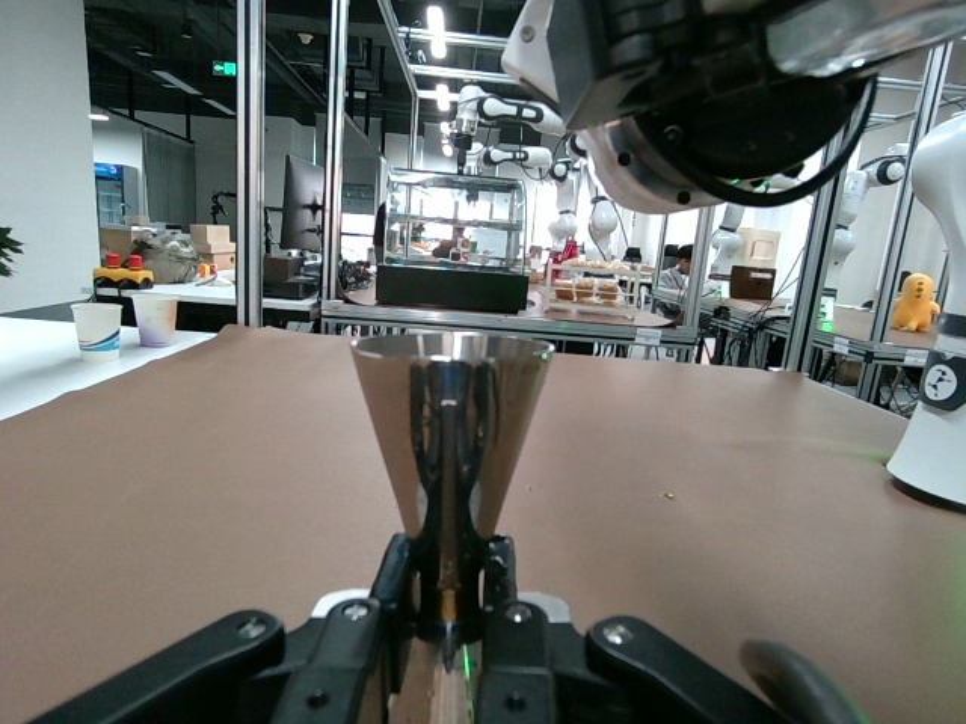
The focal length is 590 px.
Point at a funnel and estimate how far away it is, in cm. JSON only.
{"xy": [450, 395], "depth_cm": 11.0}
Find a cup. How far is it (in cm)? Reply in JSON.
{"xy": [95, 320], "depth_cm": 89.8}
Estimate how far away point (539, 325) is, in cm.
181.9
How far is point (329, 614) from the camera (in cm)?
11.9
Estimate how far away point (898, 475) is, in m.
0.618
